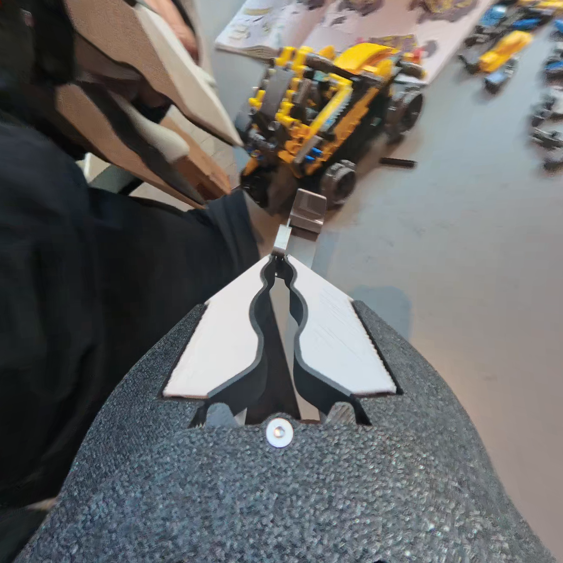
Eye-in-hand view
Input: I need to know: is the point at [82, 3] over 21 centimetres from the camera? Yes or no?
Output: No.
Input: the point at [481, 14] or the point at [516, 293] nearer to camera
Output: The point at [516, 293].
Input: Need the farther of the point at [24, 497] and the point at [507, 296] from the camera.
Output: The point at [24, 497].
Input: What's the depth to the point at [193, 326]? Round it.
Output: 8 centimetres.
Input: What's the length of the vector from the point at [538, 526] to the point at [82, 3]? Round it.
Output: 35 centimetres.
